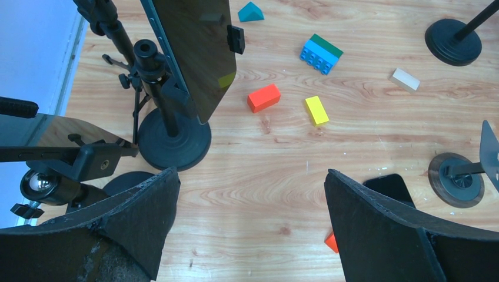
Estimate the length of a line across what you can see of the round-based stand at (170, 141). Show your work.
Physical span ≈ 10.9 cm
Endpoints: (138, 131), (206, 153)
Apparent span = √((206 - 138)² + (153 - 131)²) = 71 px
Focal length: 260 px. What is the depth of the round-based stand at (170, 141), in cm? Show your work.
Depth = focal length × physical span / apparent span = 260 × 10.9 / 71 = 39.9 cm
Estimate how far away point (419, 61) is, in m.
0.506
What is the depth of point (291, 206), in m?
0.385
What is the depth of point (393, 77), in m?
0.472
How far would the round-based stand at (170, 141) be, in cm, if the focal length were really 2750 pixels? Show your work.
Depth = focal length × physical span / apparent span = 2750 × 10.9 / 71 = 422.2 cm
